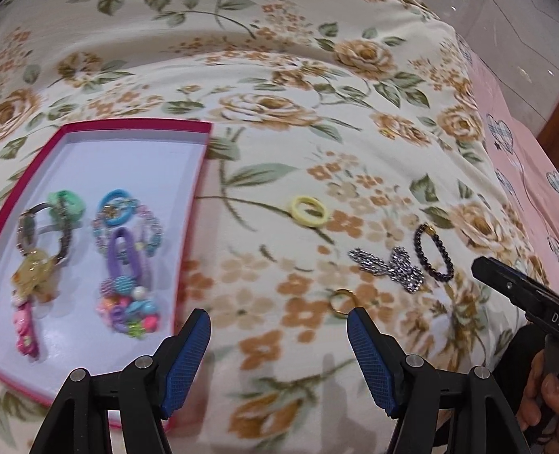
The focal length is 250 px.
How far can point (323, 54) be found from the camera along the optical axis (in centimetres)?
50.5

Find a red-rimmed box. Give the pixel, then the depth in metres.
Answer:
[86, 166], 0.215 metres

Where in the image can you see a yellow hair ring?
(309, 210)

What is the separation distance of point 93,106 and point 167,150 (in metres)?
0.225

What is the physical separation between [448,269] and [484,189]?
39.8 centimetres

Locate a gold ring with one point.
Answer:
[342,302]

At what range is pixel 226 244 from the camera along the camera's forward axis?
0.647 feet

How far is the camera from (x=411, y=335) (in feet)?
0.535

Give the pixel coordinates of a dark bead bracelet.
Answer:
(434,259)

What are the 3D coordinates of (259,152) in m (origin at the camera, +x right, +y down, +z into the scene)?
(-0.023, -0.088, 0.283)

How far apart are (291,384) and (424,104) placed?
72.3 centimetres

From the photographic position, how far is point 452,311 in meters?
0.187

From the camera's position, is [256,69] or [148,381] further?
[256,69]

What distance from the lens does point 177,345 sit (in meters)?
0.081

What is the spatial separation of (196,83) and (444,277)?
46.0cm

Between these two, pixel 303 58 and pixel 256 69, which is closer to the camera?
pixel 256 69

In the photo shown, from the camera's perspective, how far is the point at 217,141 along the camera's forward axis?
0.937 ft

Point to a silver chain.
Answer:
[389, 265]

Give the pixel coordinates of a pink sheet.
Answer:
(525,165)

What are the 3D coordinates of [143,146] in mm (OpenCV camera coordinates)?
(-158, -97, 251)

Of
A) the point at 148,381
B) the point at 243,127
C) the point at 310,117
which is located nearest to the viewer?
the point at 148,381

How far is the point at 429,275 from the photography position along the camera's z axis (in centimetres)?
21.5

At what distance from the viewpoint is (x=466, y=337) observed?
174 millimetres
